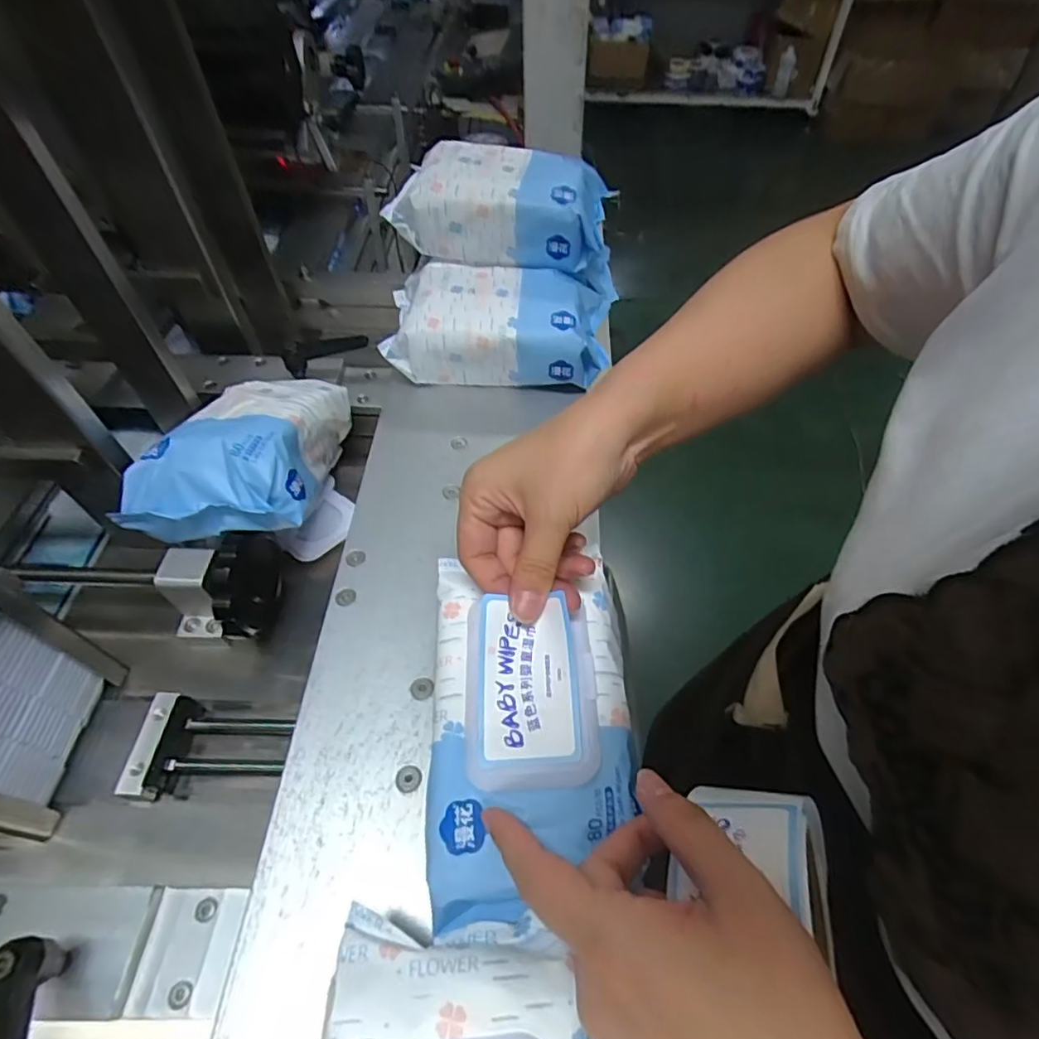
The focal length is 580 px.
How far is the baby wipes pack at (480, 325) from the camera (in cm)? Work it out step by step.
Edge pixels: (378, 345), (609, 354)
Actual span ~ 20.1 cm
Apparent span = sqrt((609 - 378)**2 + (354 - 345)**2) = 231 px
Distance from the camera = focal length * actual span / apparent span = 580 * 20.1 / 231 = 50.5 cm
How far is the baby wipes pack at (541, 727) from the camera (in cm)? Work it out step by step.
Edge pixels: (454, 559), (454, 944)
Actual span ~ 18.4 cm
Apparent span = 944 - 559 = 385 px
Distance from the camera = focal length * actual span / apparent span = 580 * 18.4 / 385 = 27.7 cm
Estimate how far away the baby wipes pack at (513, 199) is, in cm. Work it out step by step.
Edge pixels: (380, 211), (603, 240)
Actual span ~ 19.8 cm
Apparent span = sqrt((603 - 380)**2 + (240 - 211)**2) = 225 px
Distance from the camera = focal length * actual span / apparent span = 580 * 19.8 / 225 = 51.0 cm
